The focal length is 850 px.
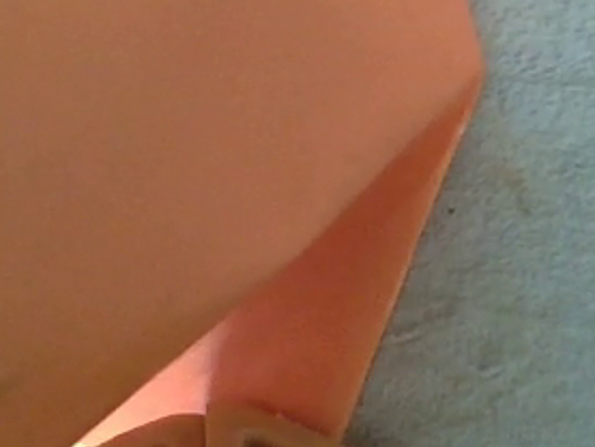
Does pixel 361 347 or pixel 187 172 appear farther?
pixel 361 347

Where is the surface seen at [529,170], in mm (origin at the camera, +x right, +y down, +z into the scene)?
(18, -4, 69)

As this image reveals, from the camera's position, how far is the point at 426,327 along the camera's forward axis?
0.079 m

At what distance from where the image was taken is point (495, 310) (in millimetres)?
74

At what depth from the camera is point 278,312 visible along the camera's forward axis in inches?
3.23

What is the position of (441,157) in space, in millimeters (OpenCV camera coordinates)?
(11, -5, 69)

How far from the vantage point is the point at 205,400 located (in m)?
0.093

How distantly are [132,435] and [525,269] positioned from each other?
4.1 centimetres

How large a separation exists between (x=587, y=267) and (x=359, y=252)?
1.8cm

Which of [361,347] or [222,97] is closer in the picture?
[222,97]

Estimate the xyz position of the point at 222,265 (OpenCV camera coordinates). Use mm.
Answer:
(-5, 3, 54)

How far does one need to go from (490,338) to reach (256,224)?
1.14 inches

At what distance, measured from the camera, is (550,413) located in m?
0.074

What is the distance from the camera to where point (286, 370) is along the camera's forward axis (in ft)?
0.279

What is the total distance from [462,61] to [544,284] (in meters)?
0.019

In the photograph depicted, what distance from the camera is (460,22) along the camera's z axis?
0.065 meters

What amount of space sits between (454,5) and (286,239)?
0.073ft

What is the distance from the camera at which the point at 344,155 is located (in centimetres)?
5.9

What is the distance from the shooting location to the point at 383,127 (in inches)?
2.41
